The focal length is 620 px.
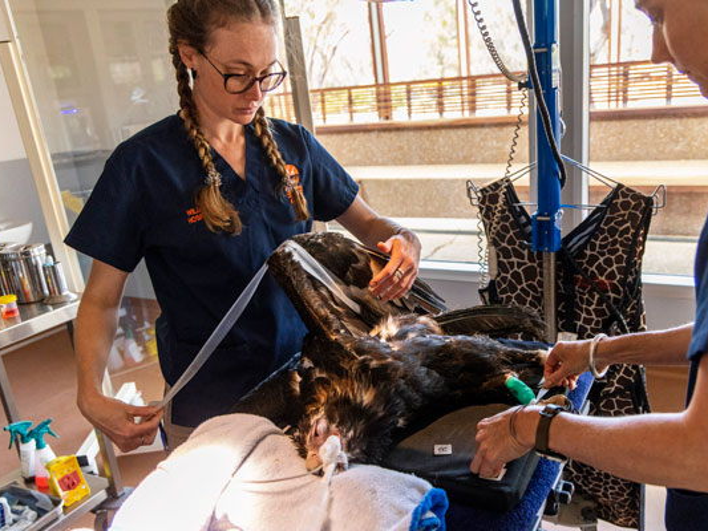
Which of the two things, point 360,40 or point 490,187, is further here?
point 360,40

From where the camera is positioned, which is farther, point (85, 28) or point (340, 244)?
point (85, 28)

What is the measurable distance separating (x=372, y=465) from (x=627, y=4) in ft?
6.77

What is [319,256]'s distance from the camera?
129 cm

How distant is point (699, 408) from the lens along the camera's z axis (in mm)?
617

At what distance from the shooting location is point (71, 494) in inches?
88.4

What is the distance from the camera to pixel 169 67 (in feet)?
9.40

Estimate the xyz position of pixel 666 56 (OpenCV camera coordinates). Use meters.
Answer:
(0.39, -0.26, 0.76)

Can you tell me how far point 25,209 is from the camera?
4.11 m

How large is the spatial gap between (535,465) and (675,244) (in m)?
1.88

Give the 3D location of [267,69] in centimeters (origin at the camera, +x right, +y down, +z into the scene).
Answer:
(-17, -40, 127)

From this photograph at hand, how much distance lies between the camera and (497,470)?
903 millimetres

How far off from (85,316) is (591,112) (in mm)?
1983

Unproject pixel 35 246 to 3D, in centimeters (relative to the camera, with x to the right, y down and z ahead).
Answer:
(-111, -7, 224)

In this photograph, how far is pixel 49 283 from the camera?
2226 millimetres

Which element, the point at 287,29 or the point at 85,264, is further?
the point at 85,264

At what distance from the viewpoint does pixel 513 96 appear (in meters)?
2.69

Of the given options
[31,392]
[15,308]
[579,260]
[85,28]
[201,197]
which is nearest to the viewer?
[201,197]

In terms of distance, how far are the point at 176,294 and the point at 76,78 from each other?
6.63 ft

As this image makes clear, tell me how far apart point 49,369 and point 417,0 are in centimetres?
295

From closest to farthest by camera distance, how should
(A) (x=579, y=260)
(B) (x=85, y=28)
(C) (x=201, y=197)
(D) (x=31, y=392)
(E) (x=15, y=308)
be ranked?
(C) (x=201, y=197) → (A) (x=579, y=260) → (E) (x=15, y=308) → (B) (x=85, y=28) → (D) (x=31, y=392)

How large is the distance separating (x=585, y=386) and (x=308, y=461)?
0.59 metres

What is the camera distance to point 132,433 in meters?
1.18
